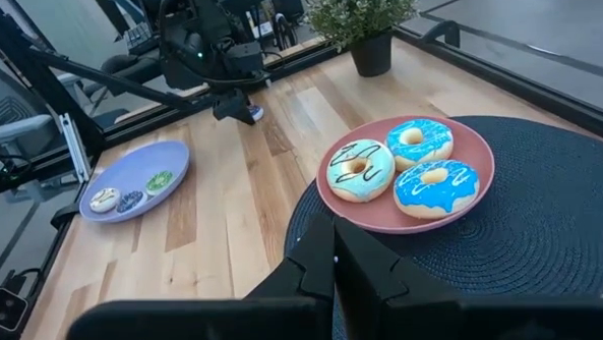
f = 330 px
<question>Pixel (305, 266) is how far from the camera?</question>
<answer>71mm</answer>
<question>Pixel (580, 19) is how far from the camera?</question>
<answer>2201mm</answer>
<question>Pixel (376, 324) is how far from the camera?</question>
<answer>63mm</answer>
<question>Pixel (561, 11) is how far from the camera?</question>
<answer>2360mm</answer>
<question>Pixel (161, 235) is how far from the camera?</question>
<answer>456mm</answer>
